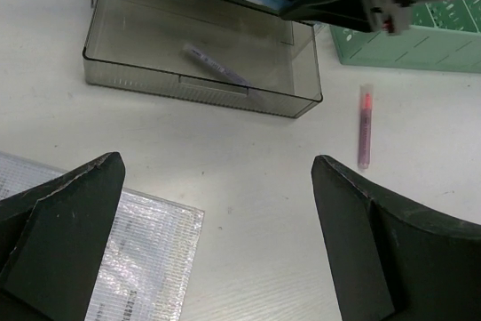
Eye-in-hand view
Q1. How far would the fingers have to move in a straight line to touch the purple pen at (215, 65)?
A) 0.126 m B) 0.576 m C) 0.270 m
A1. C

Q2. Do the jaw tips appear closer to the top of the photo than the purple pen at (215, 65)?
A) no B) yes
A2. A

